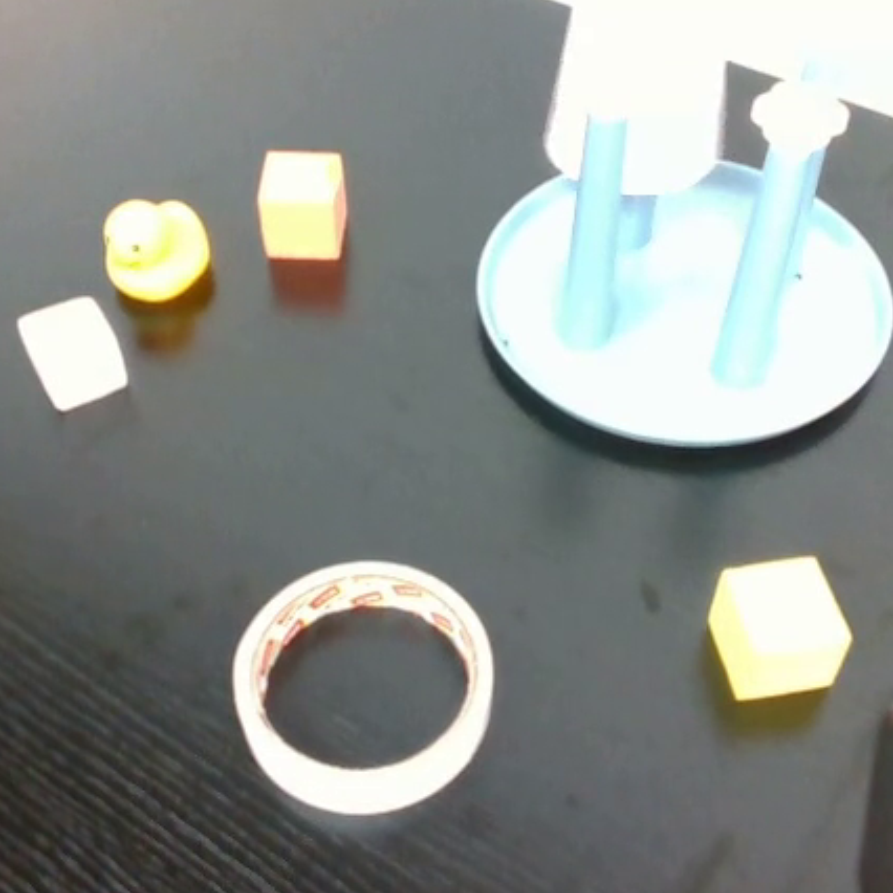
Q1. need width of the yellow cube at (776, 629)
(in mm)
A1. 49 mm

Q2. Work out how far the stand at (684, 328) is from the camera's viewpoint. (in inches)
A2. 22.5 in

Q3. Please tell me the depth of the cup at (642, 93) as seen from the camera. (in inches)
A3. 20.2 in

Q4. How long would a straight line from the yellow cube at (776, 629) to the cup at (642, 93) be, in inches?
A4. 8.8 in

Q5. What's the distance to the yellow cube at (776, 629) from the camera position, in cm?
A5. 43.6 cm

